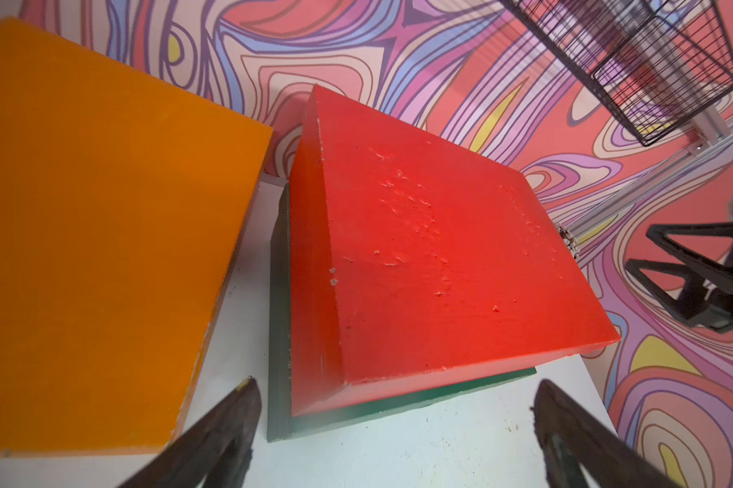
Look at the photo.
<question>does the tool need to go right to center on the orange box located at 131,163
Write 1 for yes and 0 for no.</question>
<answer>0</answer>
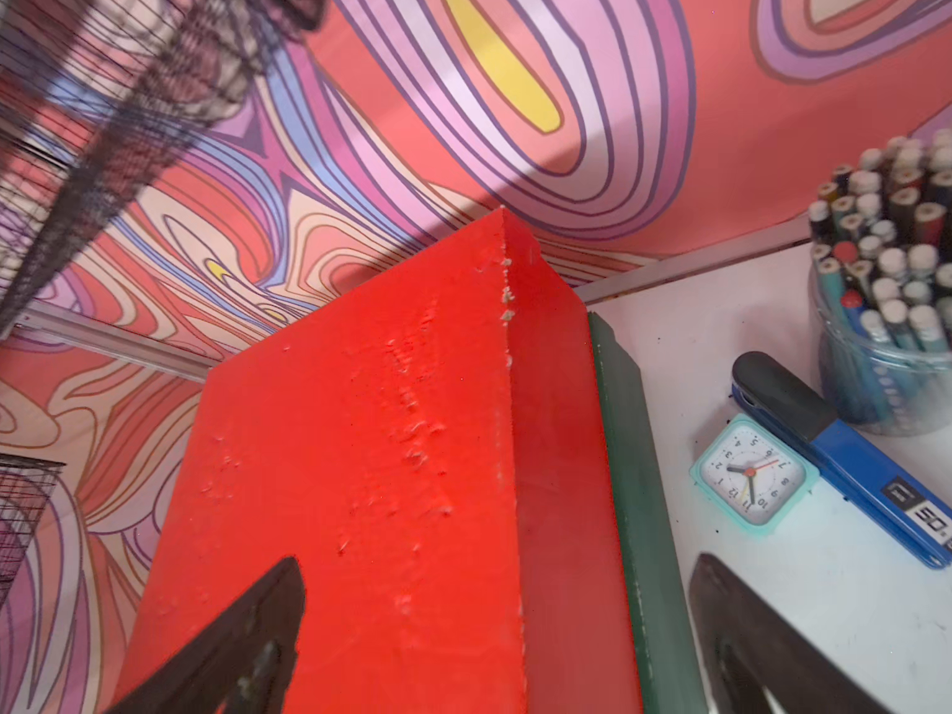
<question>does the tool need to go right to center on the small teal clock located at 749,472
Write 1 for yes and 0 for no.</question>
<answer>1</answer>
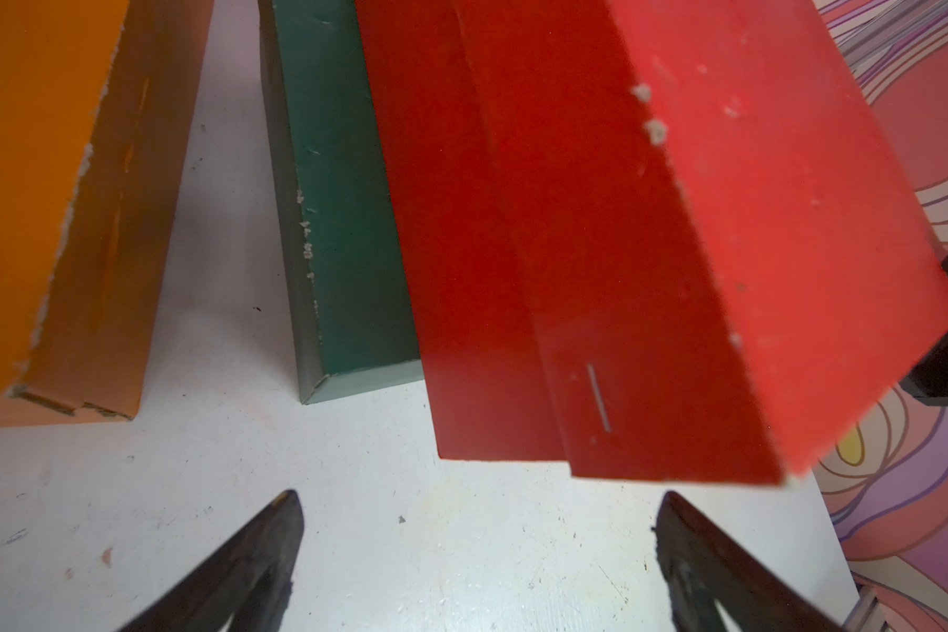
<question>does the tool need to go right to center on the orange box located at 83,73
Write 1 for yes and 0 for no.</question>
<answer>0</answer>
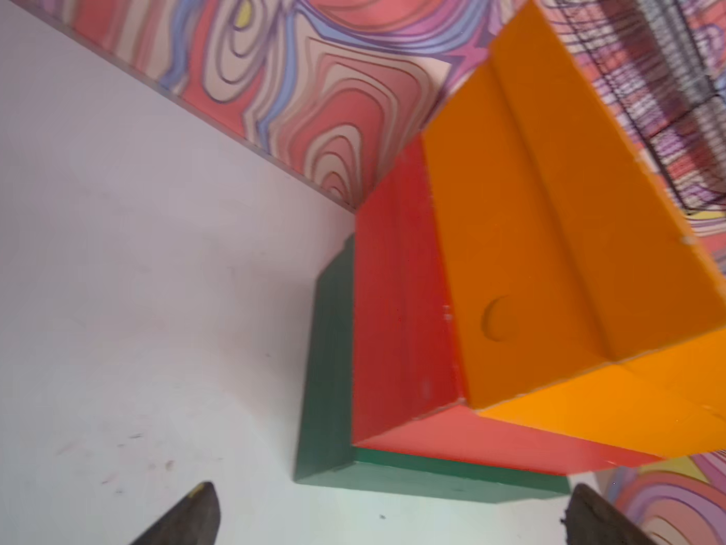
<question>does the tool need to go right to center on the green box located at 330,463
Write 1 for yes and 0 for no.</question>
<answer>0</answer>
